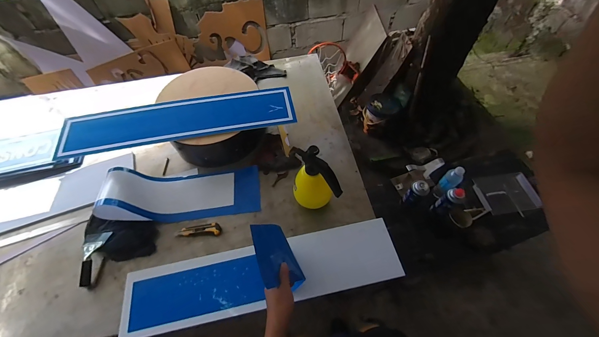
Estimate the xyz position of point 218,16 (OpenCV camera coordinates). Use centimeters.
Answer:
(-56.9, -106.8, 178.8)

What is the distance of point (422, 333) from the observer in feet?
4.54

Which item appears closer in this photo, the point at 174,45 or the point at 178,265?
the point at 178,265

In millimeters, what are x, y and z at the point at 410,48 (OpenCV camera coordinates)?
(670, -728, 1540)

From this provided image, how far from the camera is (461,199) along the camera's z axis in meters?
0.95

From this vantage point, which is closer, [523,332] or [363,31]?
[523,332]

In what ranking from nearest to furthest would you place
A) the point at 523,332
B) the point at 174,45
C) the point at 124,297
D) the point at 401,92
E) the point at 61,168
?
the point at 124,297
the point at 61,168
the point at 523,332
the point at 401,92
the point at 174,45

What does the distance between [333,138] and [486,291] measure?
1.13 metres

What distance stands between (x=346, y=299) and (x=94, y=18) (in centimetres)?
235.0

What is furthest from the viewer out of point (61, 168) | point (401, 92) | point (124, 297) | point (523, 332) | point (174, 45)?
point (174, 45)

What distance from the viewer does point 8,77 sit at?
182.7 cm

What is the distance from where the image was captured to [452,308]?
1367 mm

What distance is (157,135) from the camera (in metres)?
1.01

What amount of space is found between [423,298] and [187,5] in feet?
7.61

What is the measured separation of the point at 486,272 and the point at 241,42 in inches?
84.78

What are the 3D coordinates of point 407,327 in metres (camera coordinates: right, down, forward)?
(0.593, 0.872, 1.397)

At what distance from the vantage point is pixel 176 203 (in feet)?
3.11

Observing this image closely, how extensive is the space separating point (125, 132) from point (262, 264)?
2.633 ft

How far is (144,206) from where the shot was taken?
2.948ft

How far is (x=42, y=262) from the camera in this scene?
862 millimetres

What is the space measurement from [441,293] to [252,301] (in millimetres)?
1118

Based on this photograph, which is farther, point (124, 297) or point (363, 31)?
point (363, 31)

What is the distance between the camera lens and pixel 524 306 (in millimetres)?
1219
